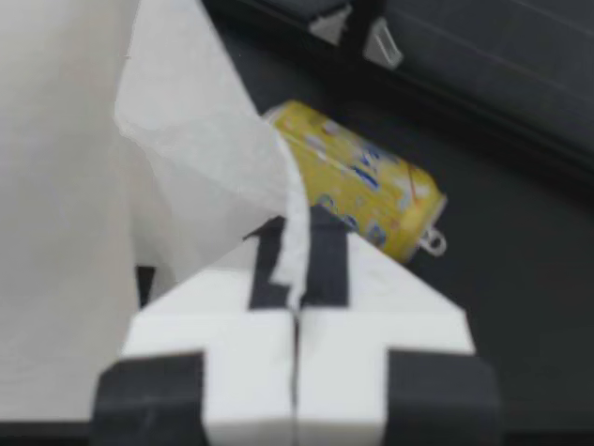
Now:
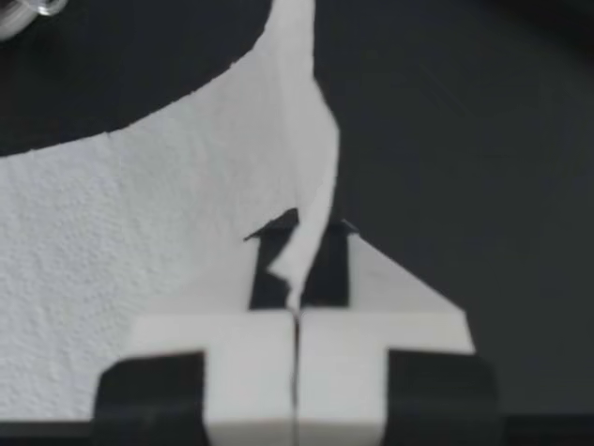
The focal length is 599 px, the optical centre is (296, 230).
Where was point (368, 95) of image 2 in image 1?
[591, 279]
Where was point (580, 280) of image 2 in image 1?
out of view
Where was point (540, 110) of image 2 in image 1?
out of view
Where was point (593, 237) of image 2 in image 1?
out of view
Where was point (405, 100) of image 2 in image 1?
out of view
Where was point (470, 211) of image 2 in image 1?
out of view
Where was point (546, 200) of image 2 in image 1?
out of view
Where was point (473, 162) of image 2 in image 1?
out of view
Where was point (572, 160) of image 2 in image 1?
out of view
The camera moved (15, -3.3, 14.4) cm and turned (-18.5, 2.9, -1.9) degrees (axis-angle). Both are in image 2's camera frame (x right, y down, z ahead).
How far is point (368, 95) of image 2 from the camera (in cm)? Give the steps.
Match in image 1: (591, 279)
Lens distortion: small
With the camera's turn undone = (591, 279) rotated by (18.5, -2.9, 1.9) degrees = (562, 93)
Shift in x = 562 − 368 = 194 px
Pixels from centre = 562 − 296 = 266 px
Depth = (focal length × move right − pixels from centre × move ahead) ÷ shift = (599 × 15 − 266 × 14.4) ÷ 194 = (8985 − 3830.4) ÷ 194 = 5154.6 ÷ 194 = 26.6 cm
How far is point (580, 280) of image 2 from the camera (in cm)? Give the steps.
Match in image 1: out of view, so can't triangulate
Depth by eye ≈ 25.3 cm
